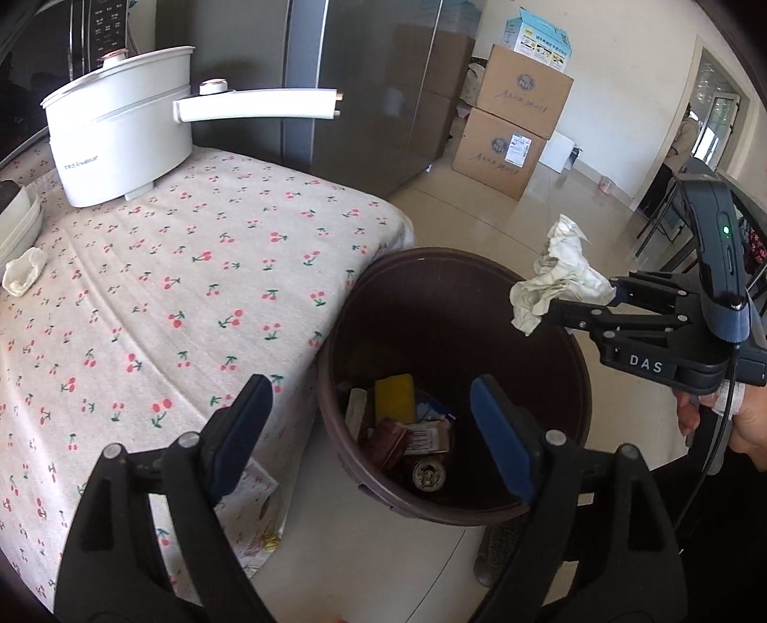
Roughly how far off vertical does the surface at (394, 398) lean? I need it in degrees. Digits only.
76
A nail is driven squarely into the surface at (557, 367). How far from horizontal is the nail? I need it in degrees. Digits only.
4
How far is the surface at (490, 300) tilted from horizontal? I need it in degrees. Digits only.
84
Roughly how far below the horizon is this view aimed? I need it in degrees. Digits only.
49
